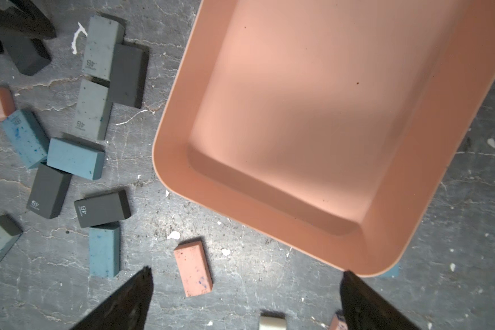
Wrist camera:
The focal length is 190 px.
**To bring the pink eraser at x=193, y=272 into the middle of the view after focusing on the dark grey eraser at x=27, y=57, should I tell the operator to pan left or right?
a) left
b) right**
b)

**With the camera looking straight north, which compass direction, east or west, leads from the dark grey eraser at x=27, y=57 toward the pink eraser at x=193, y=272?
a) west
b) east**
b)

